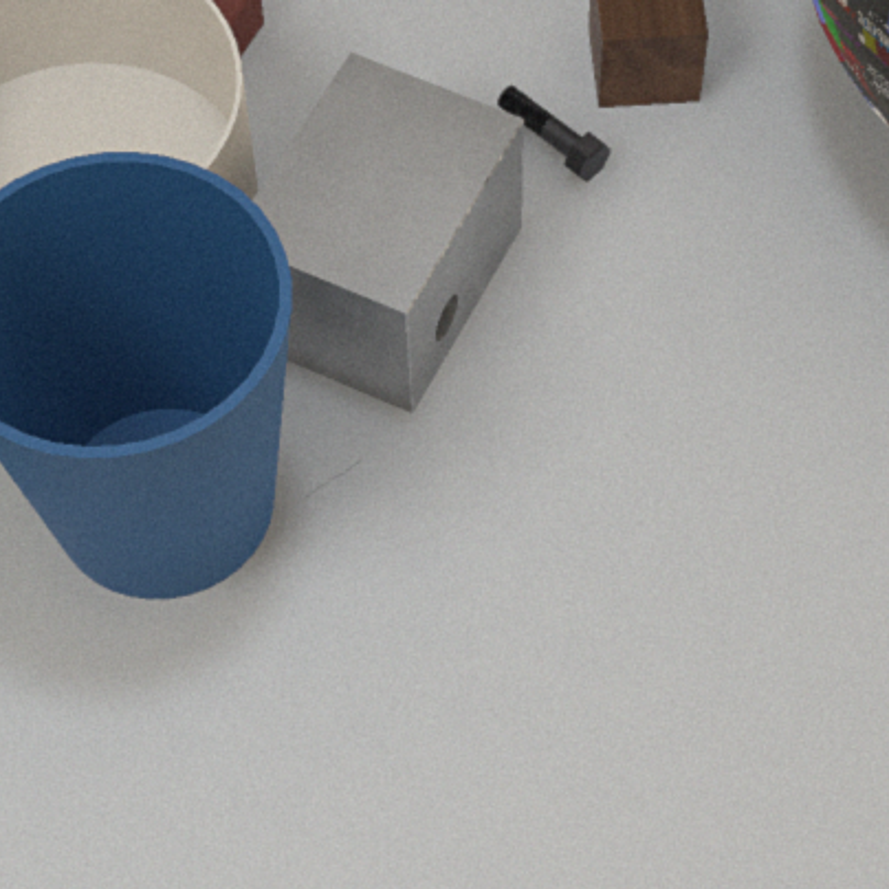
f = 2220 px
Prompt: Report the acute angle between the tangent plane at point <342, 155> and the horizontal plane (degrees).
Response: approximately 0°

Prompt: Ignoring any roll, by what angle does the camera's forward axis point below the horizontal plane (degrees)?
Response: approximately 60°

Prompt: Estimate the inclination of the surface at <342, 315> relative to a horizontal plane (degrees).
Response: approximately 90°

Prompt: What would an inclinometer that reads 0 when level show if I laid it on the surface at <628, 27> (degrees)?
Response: approximately 2°

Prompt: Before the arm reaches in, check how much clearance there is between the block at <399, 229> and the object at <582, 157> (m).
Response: approximately 0.022 m

